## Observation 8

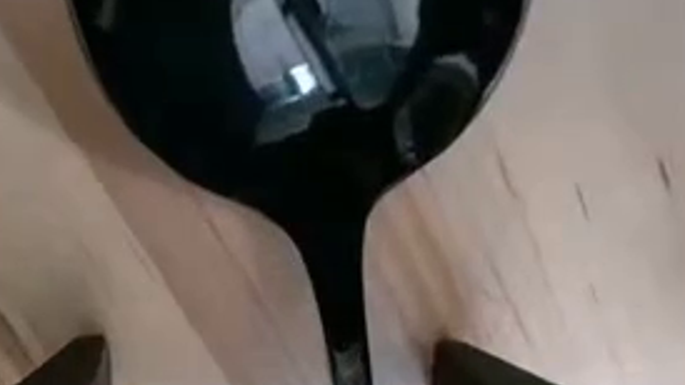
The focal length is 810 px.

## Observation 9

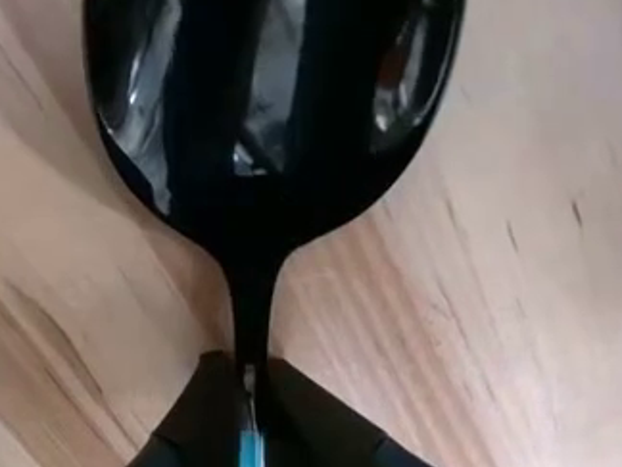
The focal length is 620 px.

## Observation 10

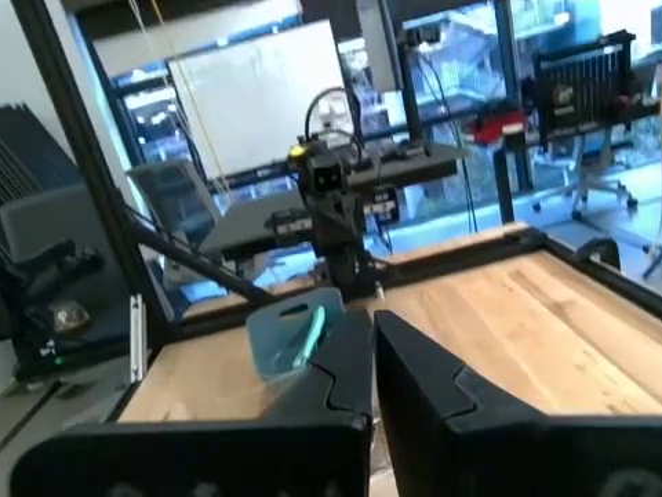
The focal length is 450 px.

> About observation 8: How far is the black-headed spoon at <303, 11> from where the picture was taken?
I'd estimate 7.8 centimetres.
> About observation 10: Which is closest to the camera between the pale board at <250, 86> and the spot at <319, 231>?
Looks like the spot at <319, 231>.
